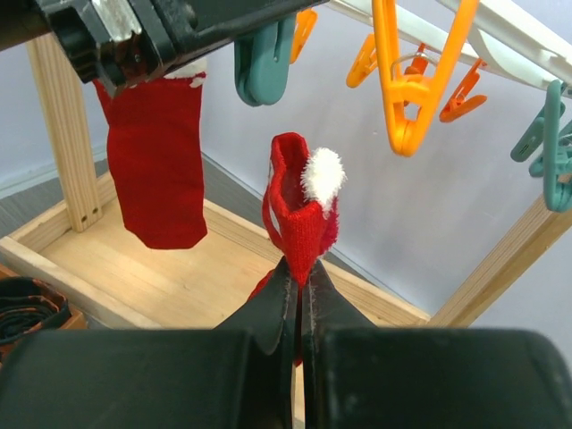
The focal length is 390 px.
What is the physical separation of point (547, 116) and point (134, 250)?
1.892 ft

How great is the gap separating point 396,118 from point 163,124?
0.184 meters

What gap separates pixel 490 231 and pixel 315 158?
1.600ft

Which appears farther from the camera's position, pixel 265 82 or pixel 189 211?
pixel 189 211

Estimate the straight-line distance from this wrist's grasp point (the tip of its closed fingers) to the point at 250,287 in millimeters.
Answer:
471

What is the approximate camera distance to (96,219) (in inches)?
24.90

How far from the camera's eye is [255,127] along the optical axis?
71.8cm

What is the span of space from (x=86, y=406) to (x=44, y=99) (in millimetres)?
519

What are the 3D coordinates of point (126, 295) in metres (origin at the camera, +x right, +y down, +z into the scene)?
(-0.224, 0.114, 0.556)

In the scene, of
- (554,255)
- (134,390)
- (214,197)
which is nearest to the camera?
(134,390)

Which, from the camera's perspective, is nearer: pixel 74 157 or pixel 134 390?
pixel 134 390

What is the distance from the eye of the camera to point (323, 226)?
0.123m

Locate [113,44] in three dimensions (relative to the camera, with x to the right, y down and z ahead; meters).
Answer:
(-0.038, -0.038, 0.088)

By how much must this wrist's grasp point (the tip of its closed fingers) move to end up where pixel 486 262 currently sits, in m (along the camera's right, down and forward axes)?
(0.184, 0.025, 0.203)

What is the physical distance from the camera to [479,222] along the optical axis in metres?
0.531

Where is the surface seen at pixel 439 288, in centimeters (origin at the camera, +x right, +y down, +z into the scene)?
(25.3, 12.1, 62.2)

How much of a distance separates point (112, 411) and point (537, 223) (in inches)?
13.30

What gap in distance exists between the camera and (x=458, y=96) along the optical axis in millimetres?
383

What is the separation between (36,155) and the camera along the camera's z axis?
0.739m

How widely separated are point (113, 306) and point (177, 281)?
112mm

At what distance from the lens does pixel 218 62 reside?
700 mm

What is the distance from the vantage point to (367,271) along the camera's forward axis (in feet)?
2.304

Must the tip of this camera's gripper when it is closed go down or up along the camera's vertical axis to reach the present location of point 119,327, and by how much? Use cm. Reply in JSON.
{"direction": "down", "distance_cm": 12.7}

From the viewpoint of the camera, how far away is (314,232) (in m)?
0.116

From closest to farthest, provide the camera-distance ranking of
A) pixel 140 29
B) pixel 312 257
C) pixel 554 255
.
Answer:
pixel 140 29 < pixel 312 257 < pixel 554 255

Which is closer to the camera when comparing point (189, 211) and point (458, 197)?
point (189, 211)

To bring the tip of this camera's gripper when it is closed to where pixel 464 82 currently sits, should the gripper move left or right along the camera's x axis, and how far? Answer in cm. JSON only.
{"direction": "right", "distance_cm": 17.1}
